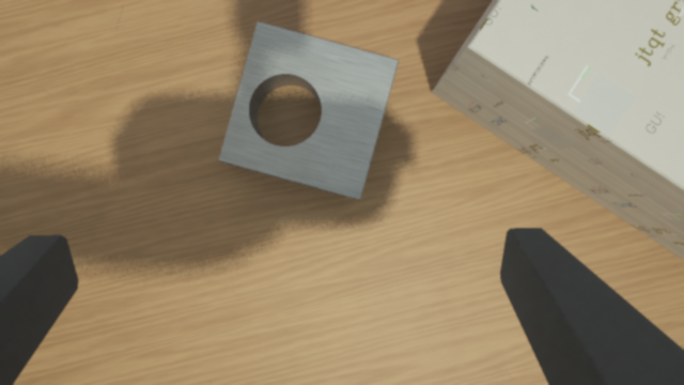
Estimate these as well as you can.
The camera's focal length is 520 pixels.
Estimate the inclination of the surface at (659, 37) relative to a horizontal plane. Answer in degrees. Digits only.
0
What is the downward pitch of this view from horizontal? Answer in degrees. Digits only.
89
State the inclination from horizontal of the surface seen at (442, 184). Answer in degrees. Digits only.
0
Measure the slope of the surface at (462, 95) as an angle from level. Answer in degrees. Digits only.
90
